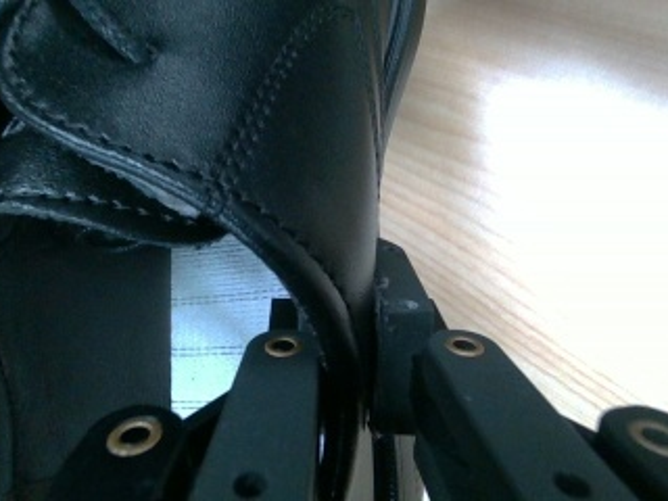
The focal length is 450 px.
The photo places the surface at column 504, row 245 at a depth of 209 millimeters.
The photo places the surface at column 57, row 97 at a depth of 63 millimeters.
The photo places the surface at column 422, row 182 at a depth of 225 millimeters.
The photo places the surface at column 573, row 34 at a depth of 199 millimeters.
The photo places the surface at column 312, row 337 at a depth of 80 millimeters.
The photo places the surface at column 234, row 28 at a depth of 71 millimeters.
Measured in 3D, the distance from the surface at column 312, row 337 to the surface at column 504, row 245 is 153 millimeters.
